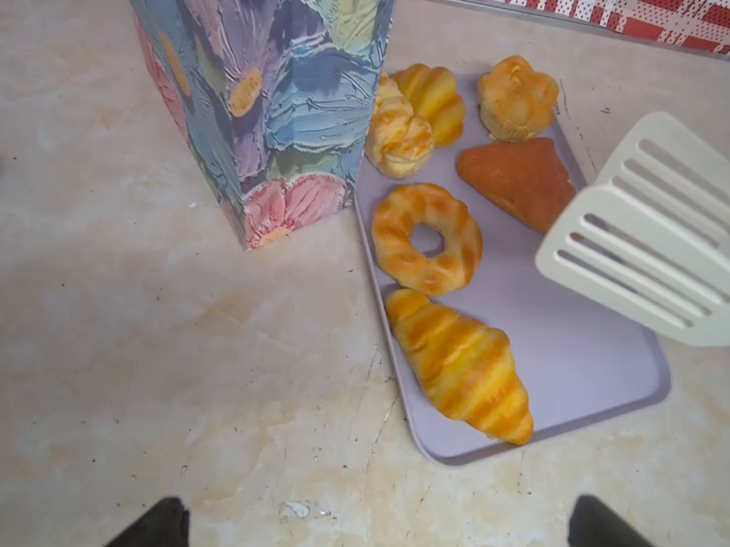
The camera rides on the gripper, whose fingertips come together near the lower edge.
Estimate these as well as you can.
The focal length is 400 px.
Q: How far is the fingertip position from the croissant at (456, 351), in cm? No need to be exact.
A: 21 centimetres
Q: Estimate the left/right move needed to align the gripper with the tall floral paper bag at (261, 27). In cm, please. No need to be exact.
A: left by 5 centimetres
Q: in gripper frame, up/down to the tall floral paper bag at (261, 27), in cm? No need to be exact.
A: up by 11 centimetres
Q: How far are the gripper fingertips from the lilac tray at (592, 368), in cm? No need to be exact.
A: 34 centimetres
